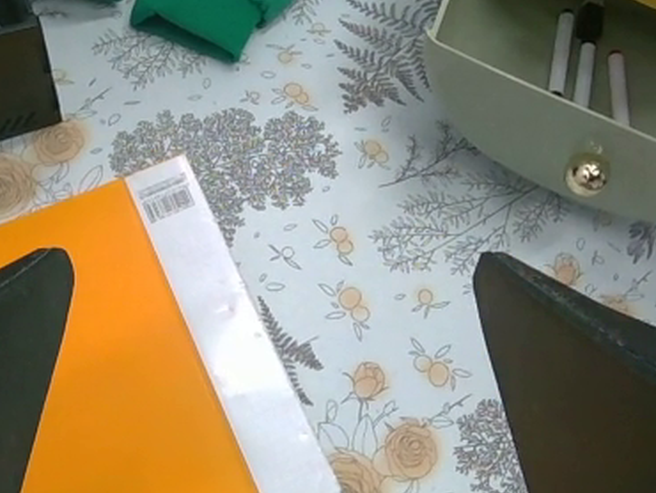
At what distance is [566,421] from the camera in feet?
0.360

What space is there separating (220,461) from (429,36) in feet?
0.735

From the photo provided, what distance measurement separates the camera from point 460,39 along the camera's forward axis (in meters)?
0.405

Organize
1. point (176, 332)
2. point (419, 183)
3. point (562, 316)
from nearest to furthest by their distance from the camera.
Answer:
point (562, 316)
point (176, 332)
point (419, 183)

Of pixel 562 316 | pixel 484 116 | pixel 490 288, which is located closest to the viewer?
pixel 562 316

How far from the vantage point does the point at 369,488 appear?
13.81 inches

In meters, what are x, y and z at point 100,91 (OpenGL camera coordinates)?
(-0.132, 0.090, -0.389)

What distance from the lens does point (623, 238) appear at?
17.15 inches

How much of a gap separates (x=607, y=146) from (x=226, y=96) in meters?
0.211

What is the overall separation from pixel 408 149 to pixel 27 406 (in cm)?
32.7

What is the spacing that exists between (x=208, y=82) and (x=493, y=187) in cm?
18.3

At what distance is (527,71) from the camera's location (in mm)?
434

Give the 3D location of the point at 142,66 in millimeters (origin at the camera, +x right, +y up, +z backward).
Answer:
(-110, 107, -400)

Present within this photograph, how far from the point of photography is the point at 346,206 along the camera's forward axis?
40.0 centimetres

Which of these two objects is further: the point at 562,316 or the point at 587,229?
the point at 587,229

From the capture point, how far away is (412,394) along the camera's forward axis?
0.372m

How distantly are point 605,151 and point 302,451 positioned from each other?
0.693 feet

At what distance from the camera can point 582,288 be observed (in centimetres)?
41.8

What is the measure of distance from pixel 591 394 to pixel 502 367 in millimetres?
38

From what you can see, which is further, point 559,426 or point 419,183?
point 419,183

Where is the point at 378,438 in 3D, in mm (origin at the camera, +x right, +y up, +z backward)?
(25, -95, -360)

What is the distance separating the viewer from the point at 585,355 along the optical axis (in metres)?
0.102

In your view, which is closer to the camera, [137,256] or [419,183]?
[137,256]
